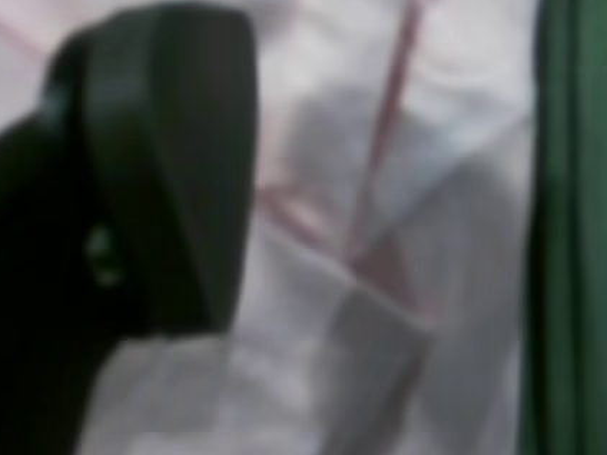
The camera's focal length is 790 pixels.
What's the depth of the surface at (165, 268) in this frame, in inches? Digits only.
3.3
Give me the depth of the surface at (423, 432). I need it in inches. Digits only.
5.6
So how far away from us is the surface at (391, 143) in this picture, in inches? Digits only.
5.1
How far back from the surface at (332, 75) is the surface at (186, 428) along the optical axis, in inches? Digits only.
0.9
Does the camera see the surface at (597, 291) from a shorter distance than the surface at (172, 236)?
No.
